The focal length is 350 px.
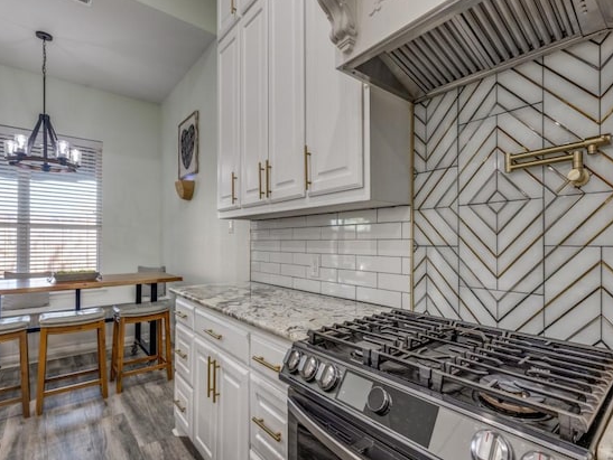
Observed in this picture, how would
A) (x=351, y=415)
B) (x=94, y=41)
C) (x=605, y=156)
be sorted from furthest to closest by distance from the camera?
(x=94, y=41)
(x=605, y=156)
(x=351, y=415)

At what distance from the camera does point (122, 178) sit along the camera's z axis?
436cm

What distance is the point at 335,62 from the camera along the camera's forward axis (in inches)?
53.2

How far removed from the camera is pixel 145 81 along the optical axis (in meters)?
3.99

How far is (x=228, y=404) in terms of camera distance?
1544 millimetres

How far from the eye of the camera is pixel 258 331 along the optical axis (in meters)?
1.36

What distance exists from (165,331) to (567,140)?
307 centimetres

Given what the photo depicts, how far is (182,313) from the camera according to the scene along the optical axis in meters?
2.07

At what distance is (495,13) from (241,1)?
63.6 inches

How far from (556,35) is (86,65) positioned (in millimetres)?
4086

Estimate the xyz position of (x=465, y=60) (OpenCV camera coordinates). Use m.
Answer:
(0.58, -0.61, 1.26)

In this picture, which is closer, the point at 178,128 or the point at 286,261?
the point at 286,261

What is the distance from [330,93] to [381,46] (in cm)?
39

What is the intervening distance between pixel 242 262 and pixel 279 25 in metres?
1.63

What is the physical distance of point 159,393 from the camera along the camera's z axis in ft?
9.19

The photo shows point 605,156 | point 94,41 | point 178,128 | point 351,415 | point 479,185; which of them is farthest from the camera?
point 178,128

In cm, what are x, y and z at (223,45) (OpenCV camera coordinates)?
(-54, -121, 235)

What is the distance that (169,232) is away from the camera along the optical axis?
4.27 m

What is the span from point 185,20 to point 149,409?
3060 millimetres

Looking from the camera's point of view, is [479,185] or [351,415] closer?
[351,415]

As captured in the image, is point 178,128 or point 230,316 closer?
point 230,316

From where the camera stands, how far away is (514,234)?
121 cm

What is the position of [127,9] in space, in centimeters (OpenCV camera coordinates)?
(-137, -169, 279)
